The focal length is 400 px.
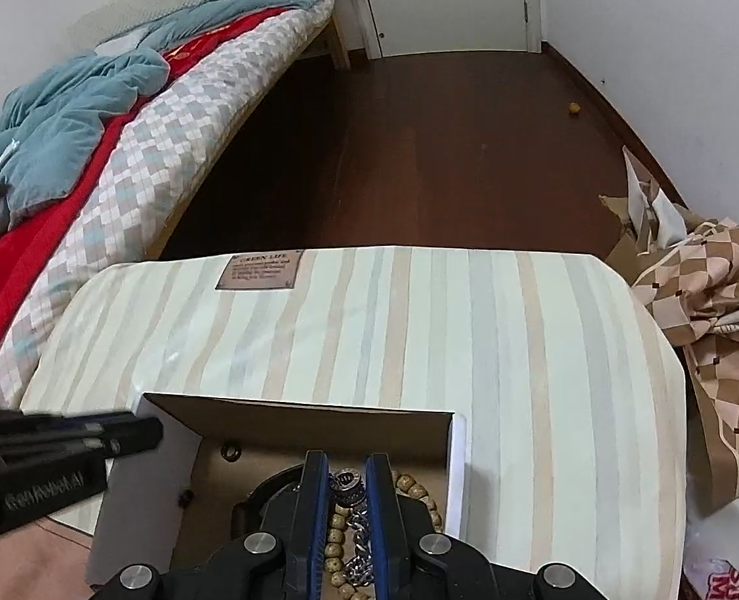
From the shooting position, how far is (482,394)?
24.1cm

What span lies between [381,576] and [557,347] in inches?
8.73

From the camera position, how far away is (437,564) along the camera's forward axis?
0.06 meters

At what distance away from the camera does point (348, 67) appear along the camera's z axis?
6.274 ft

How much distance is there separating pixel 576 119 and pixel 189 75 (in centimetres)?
129.8

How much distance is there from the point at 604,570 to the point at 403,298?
22.9 cm

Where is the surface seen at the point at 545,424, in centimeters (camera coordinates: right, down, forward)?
(10.9, 7.2, 22.1)

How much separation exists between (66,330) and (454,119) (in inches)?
54.16

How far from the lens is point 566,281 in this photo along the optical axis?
278 mm

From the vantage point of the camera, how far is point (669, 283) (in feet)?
1.53

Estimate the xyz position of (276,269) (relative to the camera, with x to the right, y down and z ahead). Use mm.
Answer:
(-80, -27, 343)

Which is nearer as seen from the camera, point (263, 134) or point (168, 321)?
point (168, 321)

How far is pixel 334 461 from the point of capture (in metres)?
0.23

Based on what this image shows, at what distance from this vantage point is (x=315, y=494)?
0.286 feet

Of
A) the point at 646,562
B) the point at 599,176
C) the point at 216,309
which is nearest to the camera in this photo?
the point at 646,562

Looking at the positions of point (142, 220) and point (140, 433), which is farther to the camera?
point (142, 220)

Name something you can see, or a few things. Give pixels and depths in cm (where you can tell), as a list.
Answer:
- striped tablecloth [414,323]: 28.4 cm
- brown label [256,270]: 34.7 cm
- silver chain [359,545]
- black band [251,499]
- open cardboard box [192,440]: 24.2 cm
- wooden bead bracelet [418,496]

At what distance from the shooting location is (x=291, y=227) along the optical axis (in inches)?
43.78
